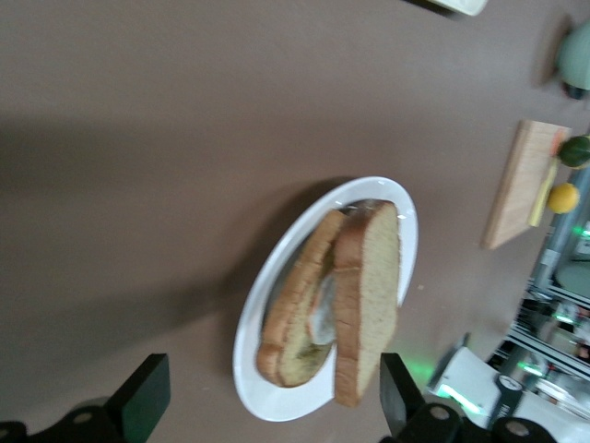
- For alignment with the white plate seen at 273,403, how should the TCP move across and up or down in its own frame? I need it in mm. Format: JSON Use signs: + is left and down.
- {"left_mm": 10, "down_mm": 91}
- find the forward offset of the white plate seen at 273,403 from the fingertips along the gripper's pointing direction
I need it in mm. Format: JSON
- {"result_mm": 113}
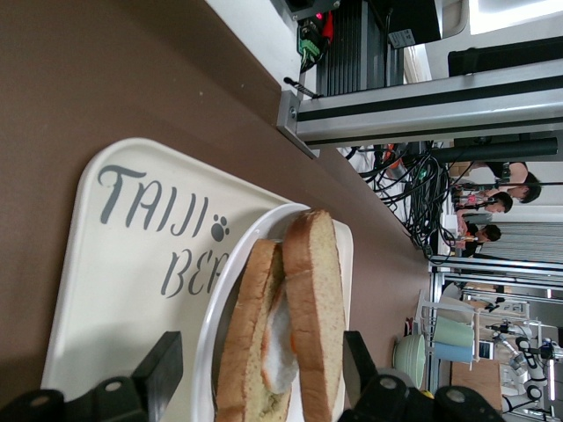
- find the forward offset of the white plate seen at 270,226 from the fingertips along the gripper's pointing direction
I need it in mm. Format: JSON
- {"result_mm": 93}
